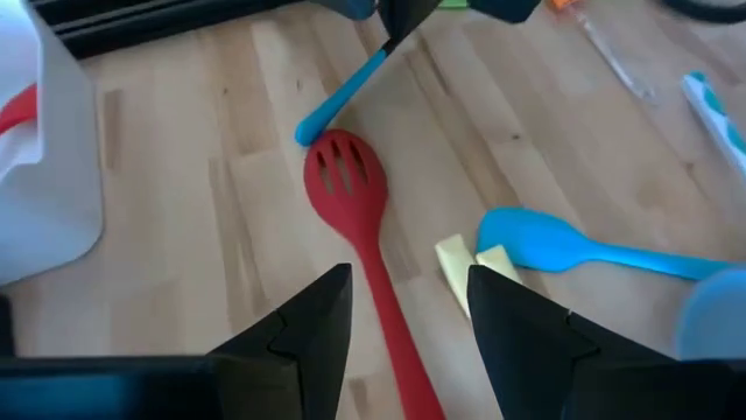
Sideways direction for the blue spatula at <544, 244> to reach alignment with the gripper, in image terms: left.
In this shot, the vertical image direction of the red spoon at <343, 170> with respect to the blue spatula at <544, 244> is up.
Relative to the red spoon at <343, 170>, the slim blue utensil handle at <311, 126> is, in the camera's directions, 24 mm to the left, 33 mm up and 12 mm forward.
